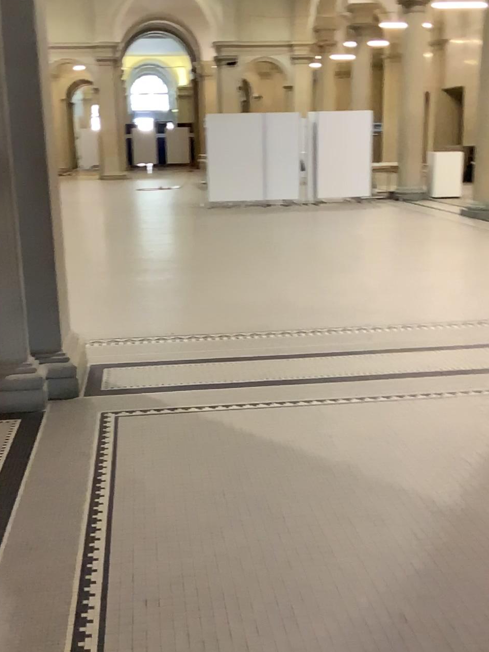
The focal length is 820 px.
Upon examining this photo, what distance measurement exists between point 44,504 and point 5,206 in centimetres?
193

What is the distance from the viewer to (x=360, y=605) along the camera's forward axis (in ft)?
8.89

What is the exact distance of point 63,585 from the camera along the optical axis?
2870 millimetres

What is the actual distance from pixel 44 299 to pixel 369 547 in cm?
264

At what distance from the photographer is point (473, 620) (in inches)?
103

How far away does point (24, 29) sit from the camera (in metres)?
4.60

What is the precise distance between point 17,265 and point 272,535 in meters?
2.44

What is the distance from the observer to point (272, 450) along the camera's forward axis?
4.05 metres

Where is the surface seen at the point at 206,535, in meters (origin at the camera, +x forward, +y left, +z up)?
(3.21, 0.15, -0.82)

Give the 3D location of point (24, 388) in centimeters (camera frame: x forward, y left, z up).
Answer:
(478, 128, -37)

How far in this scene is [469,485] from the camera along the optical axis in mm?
3611

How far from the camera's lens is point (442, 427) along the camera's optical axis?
431 cm

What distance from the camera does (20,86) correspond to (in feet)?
15.2

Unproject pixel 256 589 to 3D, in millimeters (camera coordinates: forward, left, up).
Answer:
(2813, -42, -907)

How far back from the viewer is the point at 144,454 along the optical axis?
403 cm
